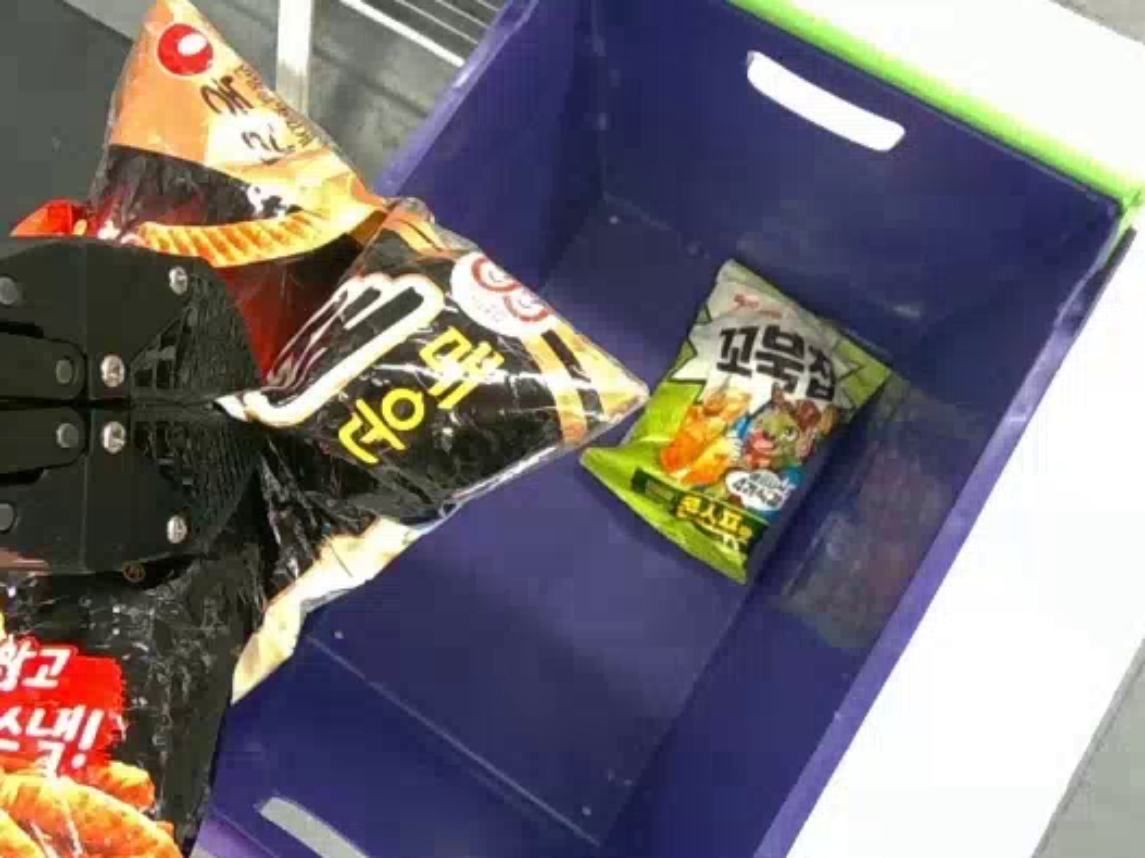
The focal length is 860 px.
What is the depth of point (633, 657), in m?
0.40
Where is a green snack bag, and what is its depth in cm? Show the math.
Location: (720, 459)
Edges: (658, 526), (814, 315)
Size in pixels = √((814 − 658)² + (526 − 315)²) = 262 px
Actual size ≈ 12.6 cm
Depth = focal length × actual size ÷ size in pixels = 860 × 12.6 ÷ 262 = 41.4 cm
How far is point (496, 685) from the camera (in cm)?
39.9
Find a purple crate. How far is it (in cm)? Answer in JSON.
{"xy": [526, 707], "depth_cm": 39.6}
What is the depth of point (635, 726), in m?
0.39
